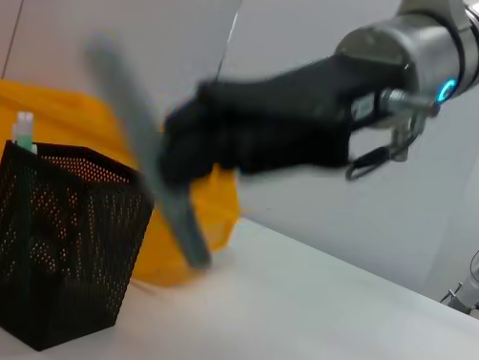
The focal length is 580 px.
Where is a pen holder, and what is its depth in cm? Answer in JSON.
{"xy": [67, 219], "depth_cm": 34.1}
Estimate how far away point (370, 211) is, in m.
0.86
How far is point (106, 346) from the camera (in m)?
0.39
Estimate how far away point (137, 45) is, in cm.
70.8
